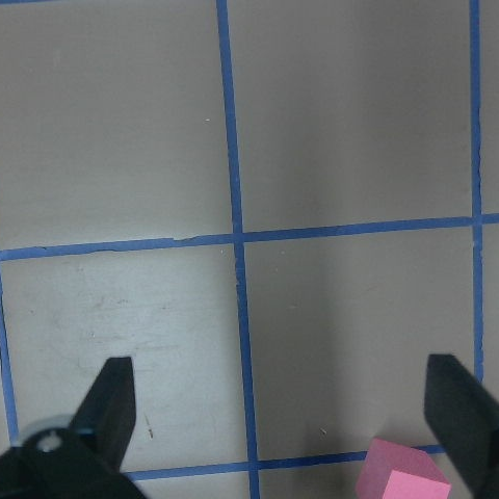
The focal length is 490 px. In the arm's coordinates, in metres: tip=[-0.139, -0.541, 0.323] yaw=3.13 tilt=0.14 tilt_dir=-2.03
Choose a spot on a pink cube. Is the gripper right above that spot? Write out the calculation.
Pink cube: at (398, 472)
Spot straight below the gripper: (245, 260)
Error right in the image ≈ 0.134 m
Error up in the image ≈ -0.191 m
Image right, in the arm's axes = (cos(yaw), sin(yaw)) = (cos(3.13), sin(3.13)) = (-1.000, 0.012)
Image up, in the arm's axes = (-sin(yaw), cos(yaw)) = (-0.012, -1.000)
Move = error right * image right + error up * image up = 0.134 * (-1.000, 0.012) + (-0.191) * (-0.012, -1.000) = (-0.132, 0.193) m
Target = tip + move = (-0.139, -0.541) + (-0.132, 0.193) = (-0.271, -0.348) m
Distance to move = sqrt((-0.132)^2 + 0.193^2) = 0.234 m
Lined up (within 0.02 m)? 0.234 >= 0.02, so no
